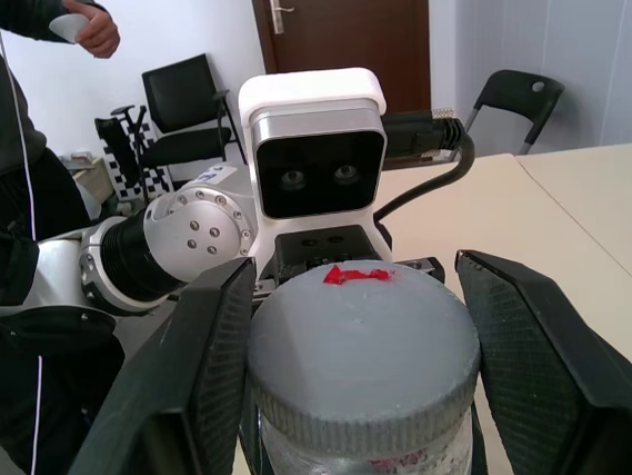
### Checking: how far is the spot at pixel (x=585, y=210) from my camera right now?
0.499 m.

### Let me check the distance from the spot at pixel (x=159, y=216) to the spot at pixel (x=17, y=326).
0.114 m.

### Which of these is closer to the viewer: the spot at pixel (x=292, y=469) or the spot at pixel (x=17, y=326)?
The spot at pixel (x=292, y=469).

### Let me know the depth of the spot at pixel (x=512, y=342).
0.074 m.

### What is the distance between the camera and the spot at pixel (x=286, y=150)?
0.137 m.

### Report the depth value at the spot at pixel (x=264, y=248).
0.175 m.

